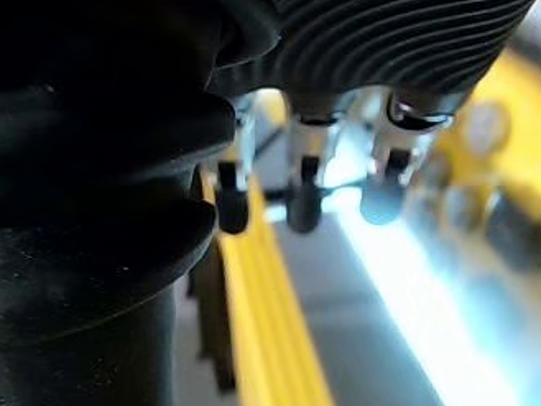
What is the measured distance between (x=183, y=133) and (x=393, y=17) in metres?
0.044

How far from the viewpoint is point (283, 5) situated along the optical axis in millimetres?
80

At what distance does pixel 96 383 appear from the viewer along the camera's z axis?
7.2cm

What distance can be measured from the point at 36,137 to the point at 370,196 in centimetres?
13.0

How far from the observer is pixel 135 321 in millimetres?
72

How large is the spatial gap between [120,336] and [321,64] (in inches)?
2.51

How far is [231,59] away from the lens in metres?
0.078

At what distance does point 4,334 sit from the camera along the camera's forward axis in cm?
5.6

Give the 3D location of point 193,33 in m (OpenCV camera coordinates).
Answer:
(-0.010, -0.021, 0.066)

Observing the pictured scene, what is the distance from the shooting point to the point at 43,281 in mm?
59

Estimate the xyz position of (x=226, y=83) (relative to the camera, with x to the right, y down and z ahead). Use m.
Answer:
(-0.009, -0.024, 0.104)

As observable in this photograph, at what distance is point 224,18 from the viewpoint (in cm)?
6.9

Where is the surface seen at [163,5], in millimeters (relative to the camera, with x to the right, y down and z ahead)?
(-12, -22, 61)

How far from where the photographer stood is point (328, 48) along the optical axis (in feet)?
0.315

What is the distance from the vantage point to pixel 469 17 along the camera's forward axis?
94 millimetres
